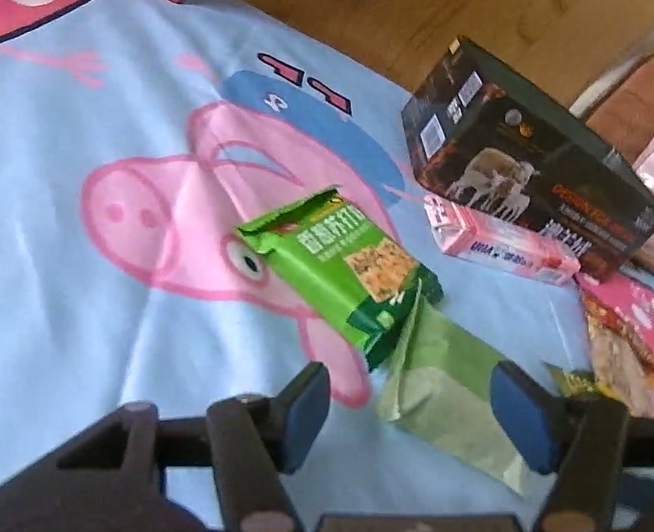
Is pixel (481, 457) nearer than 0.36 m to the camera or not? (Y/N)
Y

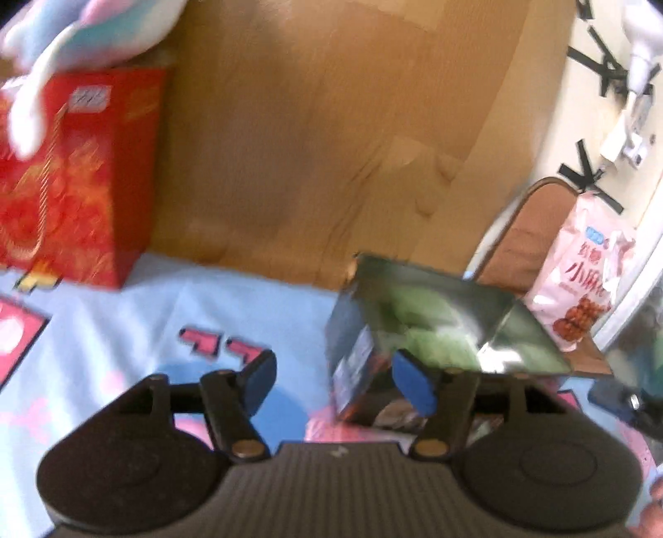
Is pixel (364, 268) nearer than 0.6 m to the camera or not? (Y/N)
Y

